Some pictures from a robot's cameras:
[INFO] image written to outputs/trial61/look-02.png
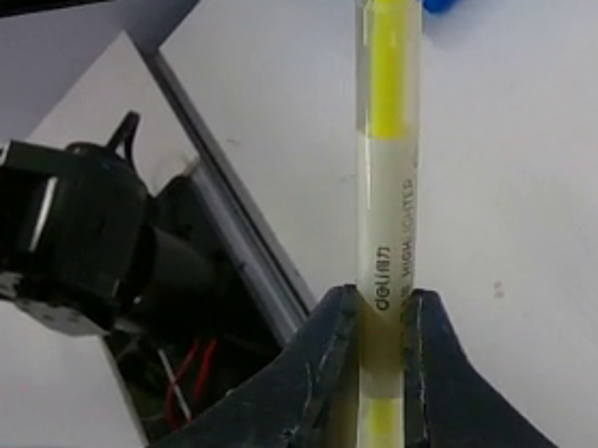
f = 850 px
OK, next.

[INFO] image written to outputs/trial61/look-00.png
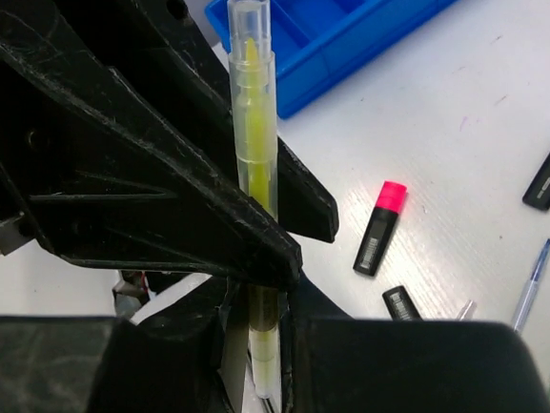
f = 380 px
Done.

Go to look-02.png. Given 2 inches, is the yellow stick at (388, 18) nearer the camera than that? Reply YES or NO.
NO

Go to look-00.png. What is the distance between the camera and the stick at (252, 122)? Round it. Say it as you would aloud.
four inches

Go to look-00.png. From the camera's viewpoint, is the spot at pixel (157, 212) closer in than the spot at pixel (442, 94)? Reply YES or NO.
YES

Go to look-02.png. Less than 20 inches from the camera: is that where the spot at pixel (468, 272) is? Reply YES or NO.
YES

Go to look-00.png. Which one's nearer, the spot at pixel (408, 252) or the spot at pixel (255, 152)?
the spot at pixel (255, 152)

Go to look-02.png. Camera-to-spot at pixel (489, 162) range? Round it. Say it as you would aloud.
seventeen inches

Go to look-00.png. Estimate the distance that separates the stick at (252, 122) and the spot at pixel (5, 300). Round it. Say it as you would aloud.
twenty-six inches

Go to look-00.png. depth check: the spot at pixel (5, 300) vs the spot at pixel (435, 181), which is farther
the spot at pixel (5, 300)

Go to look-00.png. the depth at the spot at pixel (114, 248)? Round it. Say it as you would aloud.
five inches

